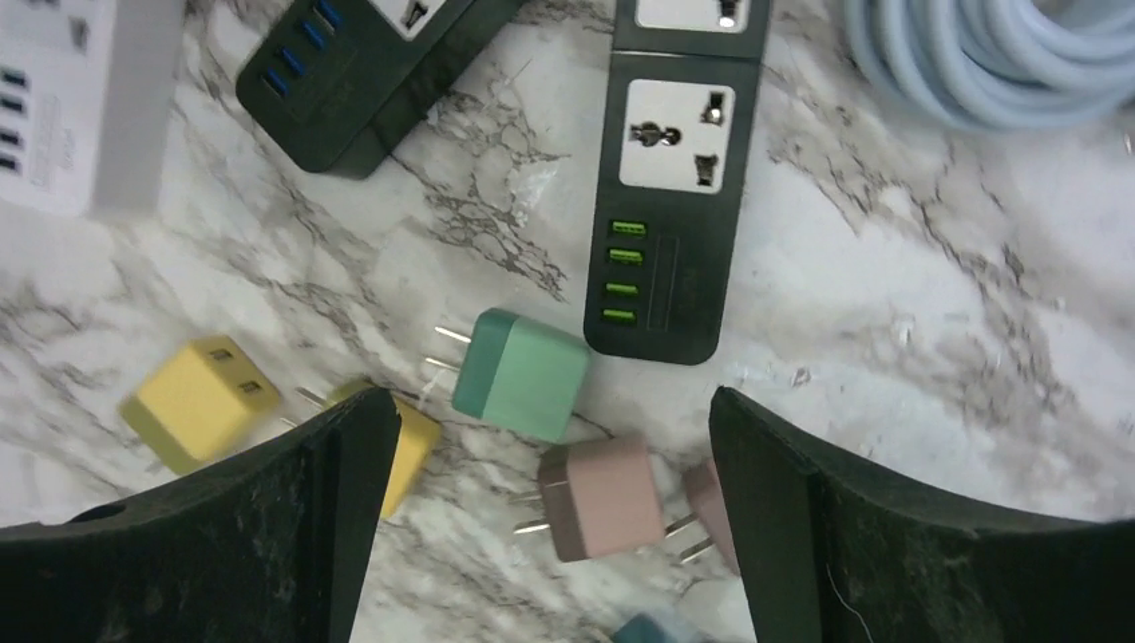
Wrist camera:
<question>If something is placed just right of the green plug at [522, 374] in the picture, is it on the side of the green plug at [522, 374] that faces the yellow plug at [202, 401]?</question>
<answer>no</answer>
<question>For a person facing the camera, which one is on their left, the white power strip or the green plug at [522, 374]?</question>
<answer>the green plug</answer>
